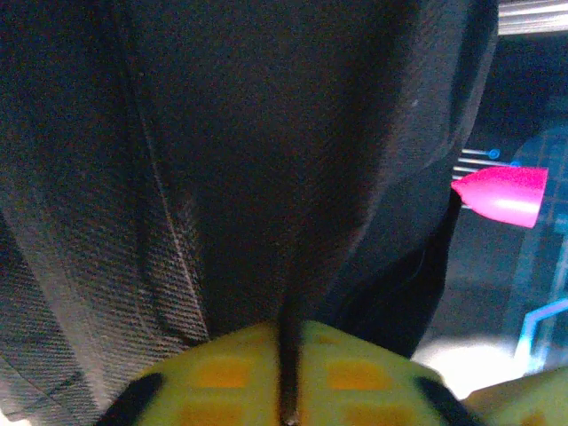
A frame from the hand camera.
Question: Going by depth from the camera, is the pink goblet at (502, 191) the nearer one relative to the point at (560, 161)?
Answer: Yes.

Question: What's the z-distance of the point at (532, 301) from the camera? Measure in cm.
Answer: 63.2 centimetres.

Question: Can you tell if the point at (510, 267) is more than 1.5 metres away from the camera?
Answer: No.

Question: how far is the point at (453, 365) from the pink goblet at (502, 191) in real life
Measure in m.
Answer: 0.413 metres.

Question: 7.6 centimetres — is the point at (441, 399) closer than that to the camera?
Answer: Yes.

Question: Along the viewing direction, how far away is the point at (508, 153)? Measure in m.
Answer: 0.663 metres.

